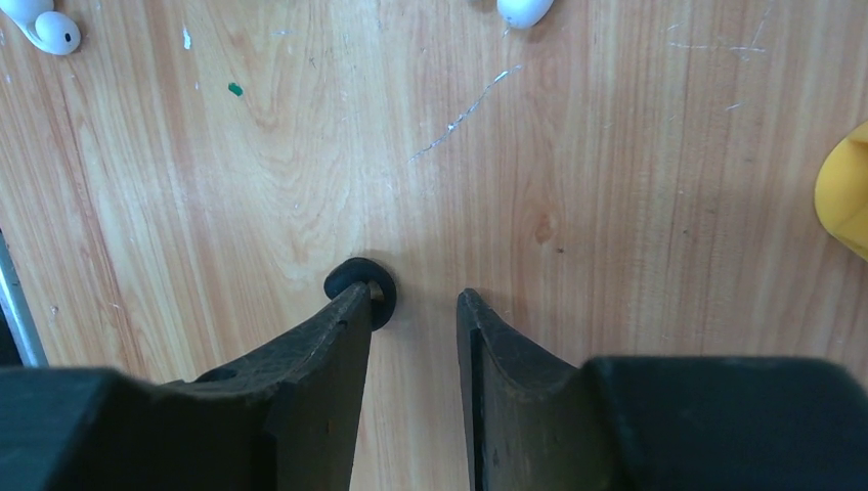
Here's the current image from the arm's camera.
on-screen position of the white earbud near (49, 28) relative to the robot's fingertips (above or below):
above
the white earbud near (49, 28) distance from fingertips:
16 centimetres
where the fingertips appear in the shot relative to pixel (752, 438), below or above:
above
